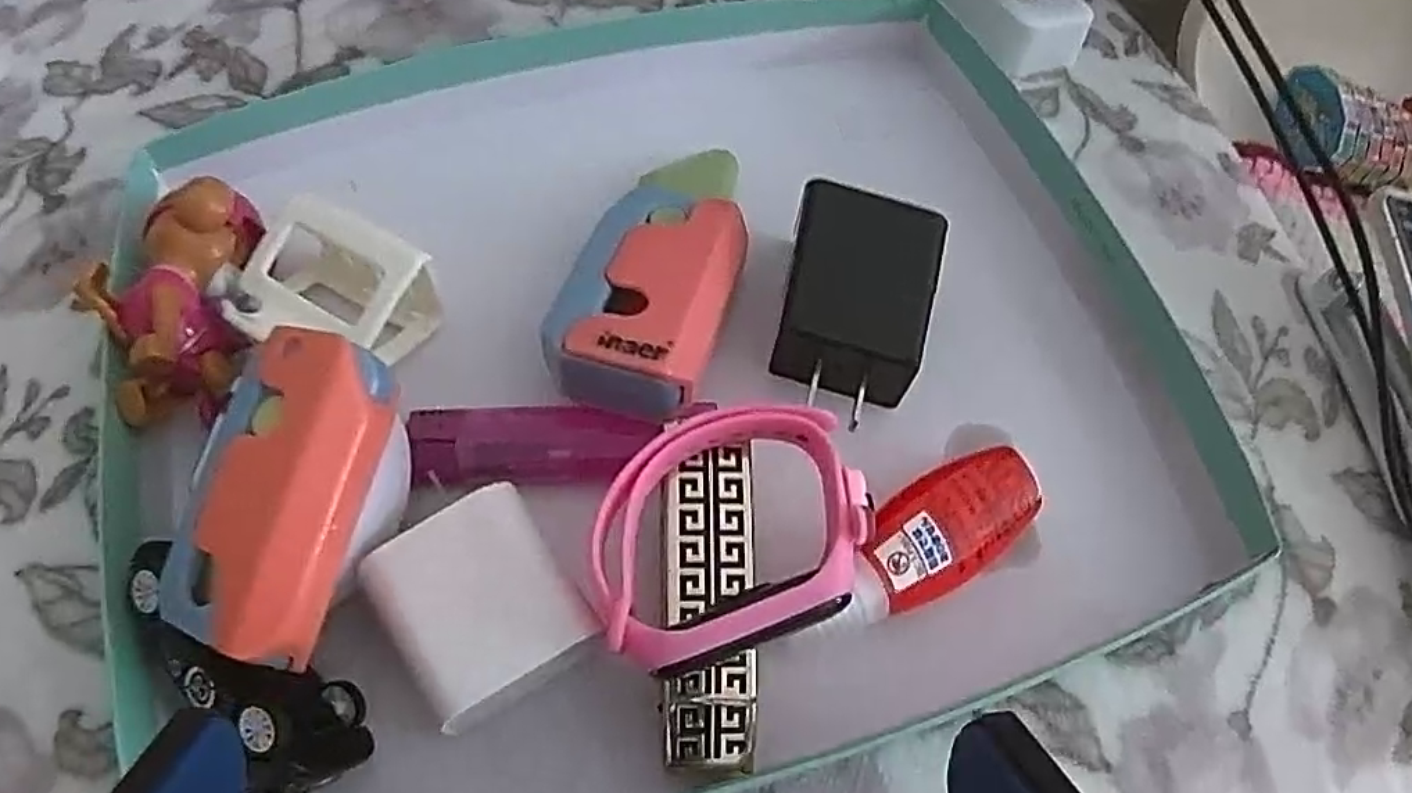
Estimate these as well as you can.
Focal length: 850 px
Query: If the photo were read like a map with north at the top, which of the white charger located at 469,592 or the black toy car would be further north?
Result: the white charger
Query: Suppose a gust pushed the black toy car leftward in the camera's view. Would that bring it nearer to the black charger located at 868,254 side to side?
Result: no
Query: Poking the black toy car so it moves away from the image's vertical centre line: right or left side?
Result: right
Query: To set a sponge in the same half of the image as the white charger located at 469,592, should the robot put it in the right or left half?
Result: left
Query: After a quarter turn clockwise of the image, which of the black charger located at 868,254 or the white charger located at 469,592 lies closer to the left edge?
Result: the white charger
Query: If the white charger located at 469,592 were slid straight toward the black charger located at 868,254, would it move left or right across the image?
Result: right
